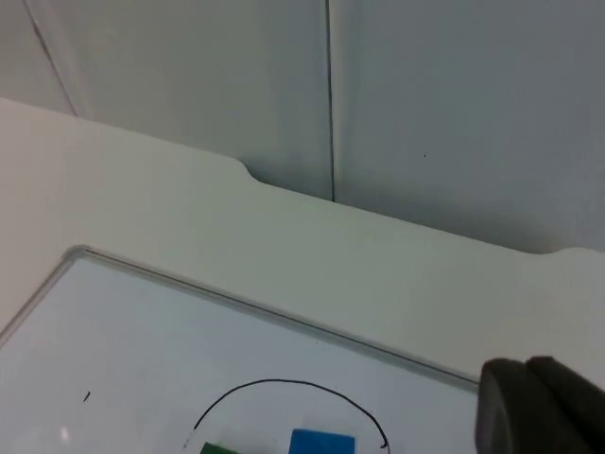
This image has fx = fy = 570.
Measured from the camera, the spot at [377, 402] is 0.522 m away.
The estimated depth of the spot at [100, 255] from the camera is 0.662 m.
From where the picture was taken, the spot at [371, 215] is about 0.678 m away.
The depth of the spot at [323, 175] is 0.713 m.
